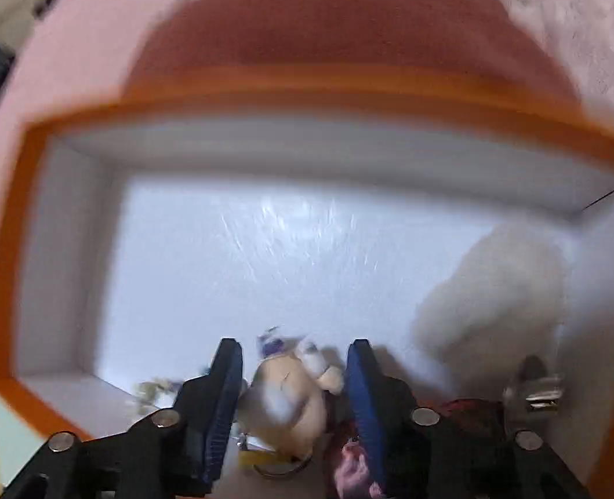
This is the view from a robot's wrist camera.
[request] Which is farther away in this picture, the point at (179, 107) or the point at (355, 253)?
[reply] The point at (355, 253).
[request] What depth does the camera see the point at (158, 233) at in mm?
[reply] About 156 mm.
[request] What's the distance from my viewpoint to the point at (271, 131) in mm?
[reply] About 110 mm.
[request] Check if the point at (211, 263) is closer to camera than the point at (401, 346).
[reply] No.
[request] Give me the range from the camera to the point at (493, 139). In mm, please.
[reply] About 87 mm.
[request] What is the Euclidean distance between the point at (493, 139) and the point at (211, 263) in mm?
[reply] About 116 mm.
